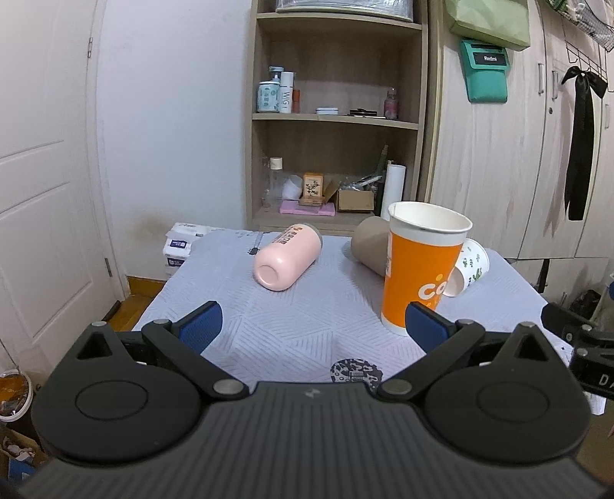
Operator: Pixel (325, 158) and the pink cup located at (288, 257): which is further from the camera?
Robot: pixel (325, 158)
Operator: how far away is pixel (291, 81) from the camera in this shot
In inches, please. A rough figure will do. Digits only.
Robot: 29
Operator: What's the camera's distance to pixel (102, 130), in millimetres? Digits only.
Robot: 1044
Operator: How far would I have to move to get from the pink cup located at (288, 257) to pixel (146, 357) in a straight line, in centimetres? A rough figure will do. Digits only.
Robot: 27
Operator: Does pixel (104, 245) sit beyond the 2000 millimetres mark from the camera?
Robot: no
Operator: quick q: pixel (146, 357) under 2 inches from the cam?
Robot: no
